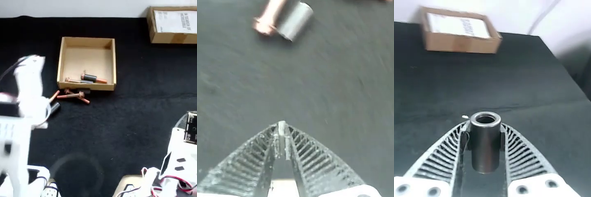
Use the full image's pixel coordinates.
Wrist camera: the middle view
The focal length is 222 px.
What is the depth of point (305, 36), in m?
0.218
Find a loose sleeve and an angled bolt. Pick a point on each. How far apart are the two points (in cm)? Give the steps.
Loose sleeve: pixel (296, 21), depth ≈ 20.7 cm
Angled bolt: pixel (271, 11), depth ≈ 19.9 cm
Difference across the image ≈ 2.2 cm
Depth difference = 20.7 - 19.9 = 0.8 cm
Total distance = √(difference across the image² + depth difference²) = √(2.2² + 0.8²) = 2.3 cm
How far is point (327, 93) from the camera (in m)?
0.231
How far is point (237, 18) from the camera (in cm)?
21.3
